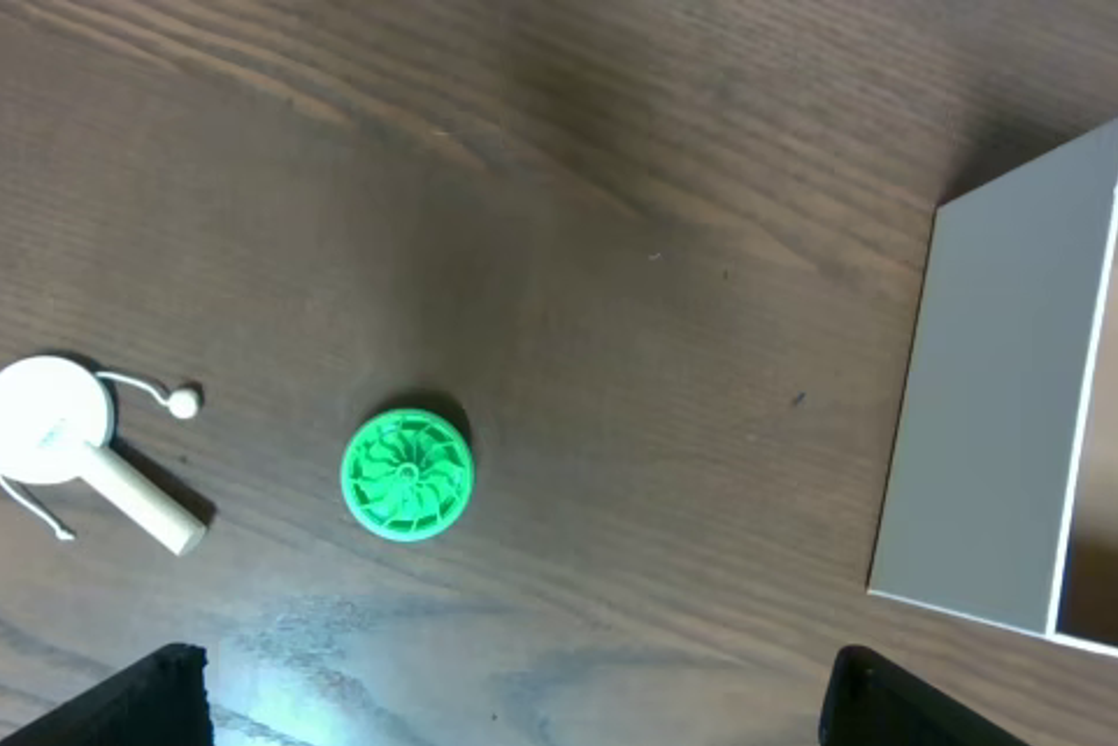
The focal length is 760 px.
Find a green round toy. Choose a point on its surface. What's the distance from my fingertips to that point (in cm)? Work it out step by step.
Where the fingertips would meet: at (496, 687), depth ≈ 9.5 cm
Green round toy: at (410, 461), depth ≈ 29.7 cm
Forward = object depth − fingertip depth = 29.7 − 9.5 = 20.2 cm
Right of the fingertips ≈ -3.6 cm
Down from the fingertips ≈ -1.7 cm
Total distance = √(forward² + right² + down²) = √(20.2² + (-3.6)² + (-1.7)²) = 20.6 cm
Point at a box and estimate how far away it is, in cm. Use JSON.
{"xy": [1061, 533], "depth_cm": 24.6}
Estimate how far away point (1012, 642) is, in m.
0.350
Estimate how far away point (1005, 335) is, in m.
0.294
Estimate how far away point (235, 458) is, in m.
0.313
